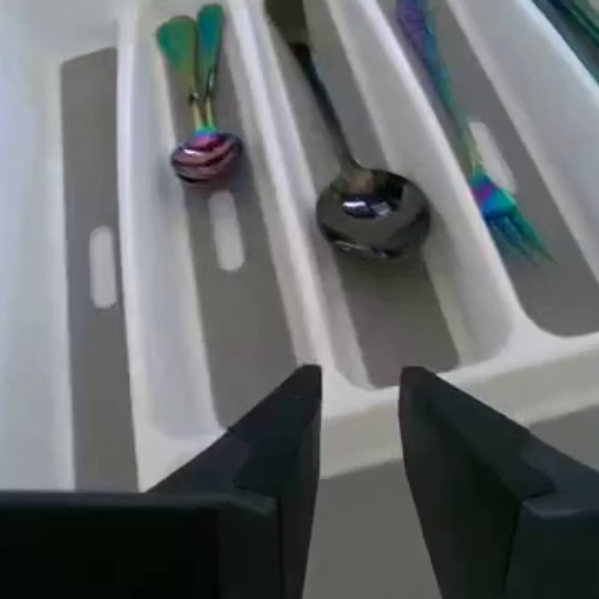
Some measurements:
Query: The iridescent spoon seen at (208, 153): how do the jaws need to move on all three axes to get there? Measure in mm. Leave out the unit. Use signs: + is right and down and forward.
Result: [-58, -35, 166]
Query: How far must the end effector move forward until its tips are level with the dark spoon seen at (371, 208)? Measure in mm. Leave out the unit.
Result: 121
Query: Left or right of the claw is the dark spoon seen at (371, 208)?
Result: right
